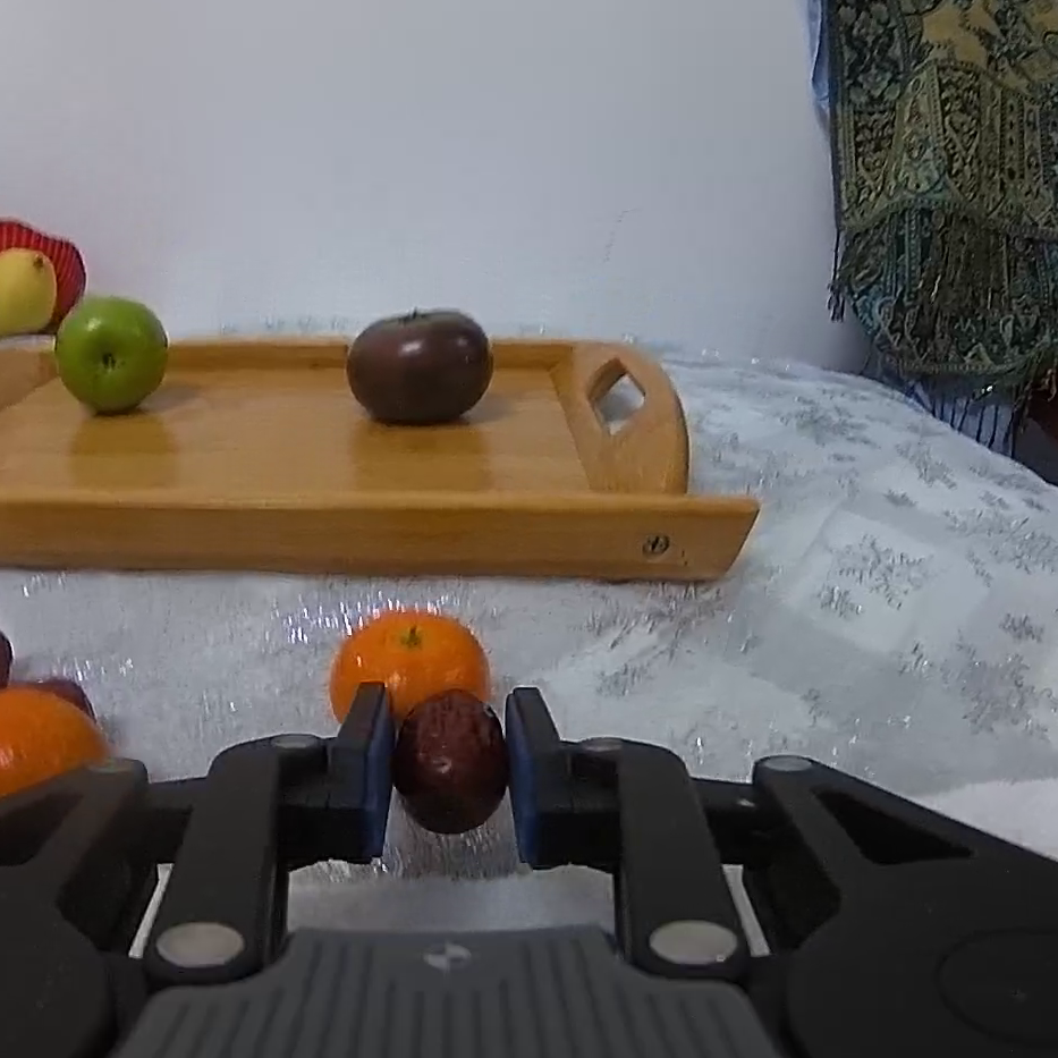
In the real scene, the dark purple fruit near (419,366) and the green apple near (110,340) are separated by six inches, point to point.
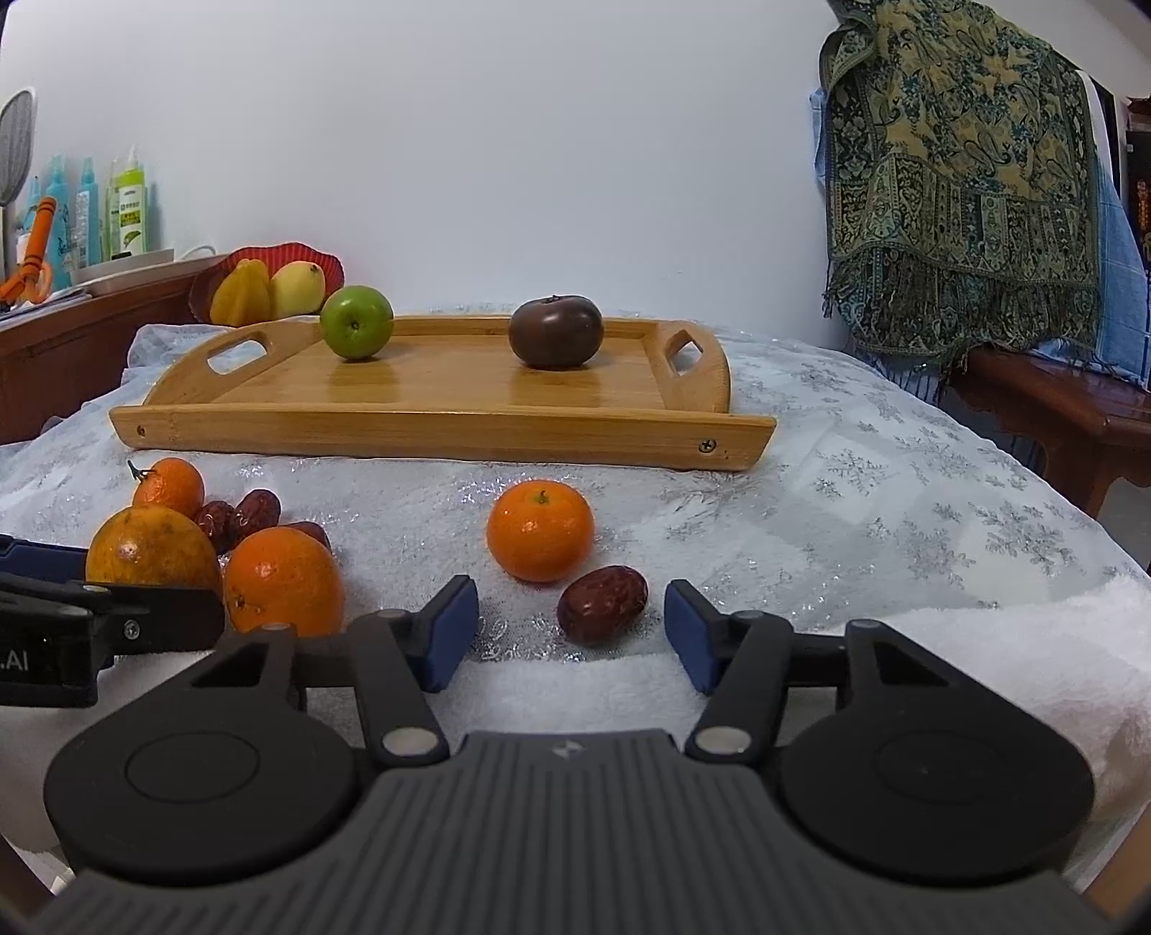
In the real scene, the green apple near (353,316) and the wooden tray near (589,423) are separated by nine inches, point to point.
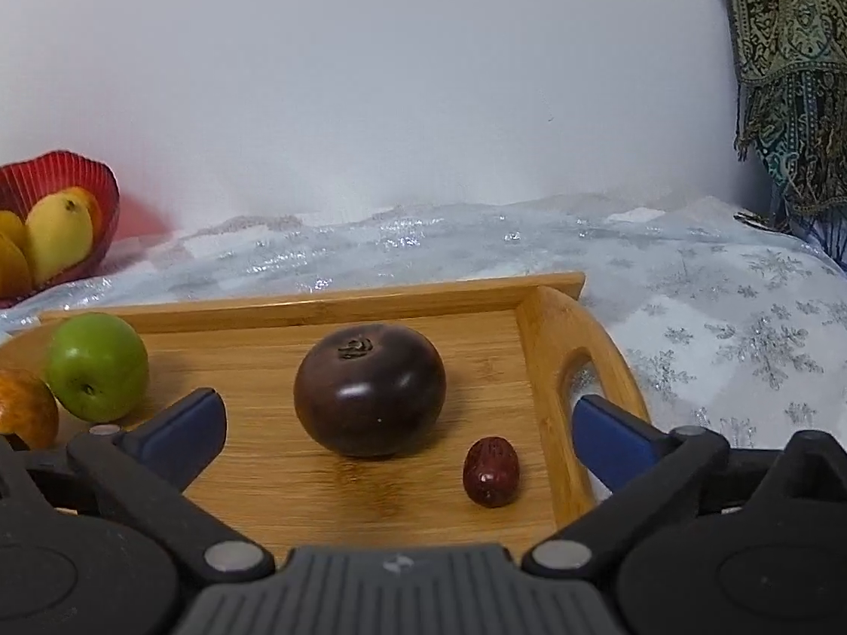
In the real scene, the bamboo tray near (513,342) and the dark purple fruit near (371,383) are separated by four inches, point to point.
